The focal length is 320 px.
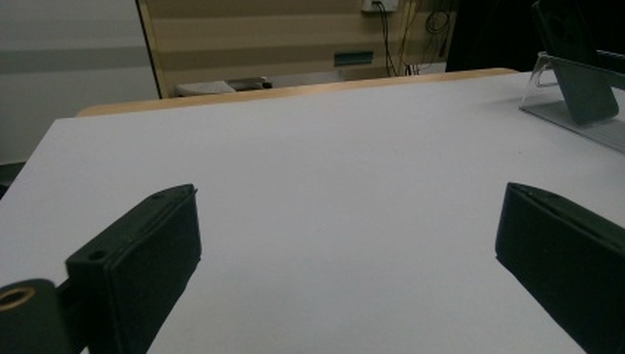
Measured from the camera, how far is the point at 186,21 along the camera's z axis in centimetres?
124.8

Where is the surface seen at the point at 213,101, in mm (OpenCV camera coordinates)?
(-149, -113, 476)

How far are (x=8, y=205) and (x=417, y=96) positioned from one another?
0.46 m

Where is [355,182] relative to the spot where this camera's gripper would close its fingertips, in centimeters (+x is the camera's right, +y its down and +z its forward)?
(2.8, -0.3, 16.5)

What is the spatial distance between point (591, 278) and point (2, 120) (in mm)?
1655

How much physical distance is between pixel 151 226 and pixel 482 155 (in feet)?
1.08

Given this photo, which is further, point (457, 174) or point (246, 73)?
point (246, 73)

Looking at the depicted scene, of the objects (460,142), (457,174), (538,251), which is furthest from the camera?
(460,142)

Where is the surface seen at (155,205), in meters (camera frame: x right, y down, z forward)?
(-0.040, 0.007, 0.081)

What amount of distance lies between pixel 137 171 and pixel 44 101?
4.189ft

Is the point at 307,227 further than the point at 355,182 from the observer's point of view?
No

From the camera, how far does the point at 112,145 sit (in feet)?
1.05

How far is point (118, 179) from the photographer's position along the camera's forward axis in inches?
10.73

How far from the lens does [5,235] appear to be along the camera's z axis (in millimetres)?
215

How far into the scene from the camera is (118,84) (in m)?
1.26

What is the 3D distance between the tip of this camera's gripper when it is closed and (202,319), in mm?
111

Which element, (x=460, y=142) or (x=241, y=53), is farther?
(x=241, y=53)

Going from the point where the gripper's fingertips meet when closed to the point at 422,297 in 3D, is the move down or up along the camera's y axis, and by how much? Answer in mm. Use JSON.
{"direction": "down", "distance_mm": 62}

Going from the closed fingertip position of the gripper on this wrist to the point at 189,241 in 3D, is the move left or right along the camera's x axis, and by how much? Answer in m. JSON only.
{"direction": "left", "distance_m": 0.044}

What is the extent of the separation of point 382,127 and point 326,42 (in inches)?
49.83

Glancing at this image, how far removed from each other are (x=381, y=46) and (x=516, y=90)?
122.4 centimetres

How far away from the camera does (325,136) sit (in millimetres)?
349

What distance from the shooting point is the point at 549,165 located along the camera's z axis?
310 mm

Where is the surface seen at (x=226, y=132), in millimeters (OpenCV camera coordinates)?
(-95, -49, 352)

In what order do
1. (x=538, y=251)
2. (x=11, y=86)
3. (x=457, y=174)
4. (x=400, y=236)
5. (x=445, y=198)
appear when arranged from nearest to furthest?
(x=538, y=251) → (x=400, y=236) → (x=445, y=198) → (x=457, y=174) → (x=11, y=86)

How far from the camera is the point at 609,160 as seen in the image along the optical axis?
0.32 meters

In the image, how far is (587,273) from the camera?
6.6 centimetres
